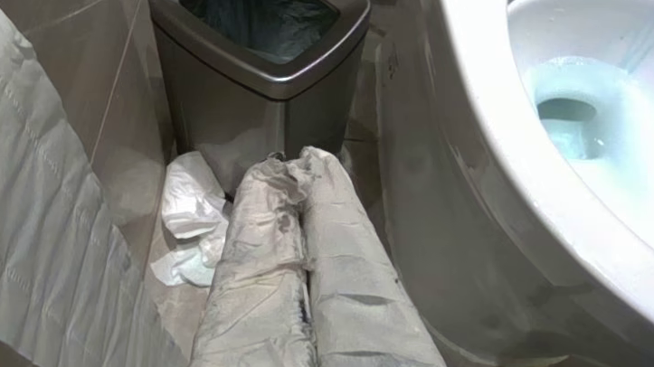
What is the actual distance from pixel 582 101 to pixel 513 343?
276mm

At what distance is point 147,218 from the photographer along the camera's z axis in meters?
0.769

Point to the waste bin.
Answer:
(261, 42)

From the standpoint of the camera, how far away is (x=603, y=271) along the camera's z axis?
379mm

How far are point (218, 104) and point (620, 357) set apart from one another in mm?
460

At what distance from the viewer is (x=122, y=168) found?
644 millimetres

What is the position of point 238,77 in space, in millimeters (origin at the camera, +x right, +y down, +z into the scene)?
(-94, -112, 617)

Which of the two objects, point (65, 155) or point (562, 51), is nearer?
point (65, 155)

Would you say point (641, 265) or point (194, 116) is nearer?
point (641, 265)

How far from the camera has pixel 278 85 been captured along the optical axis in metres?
0.601

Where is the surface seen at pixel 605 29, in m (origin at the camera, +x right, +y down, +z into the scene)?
(0.280, -0.157, 0.656)

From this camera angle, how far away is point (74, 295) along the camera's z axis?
26.3 centimetres

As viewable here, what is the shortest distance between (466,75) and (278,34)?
35.9cm

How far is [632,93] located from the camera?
67.1cm

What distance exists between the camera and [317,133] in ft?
2.433

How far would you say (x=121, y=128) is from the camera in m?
0.637

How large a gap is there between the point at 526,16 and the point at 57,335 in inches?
21.59

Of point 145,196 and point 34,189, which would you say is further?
point 145,196
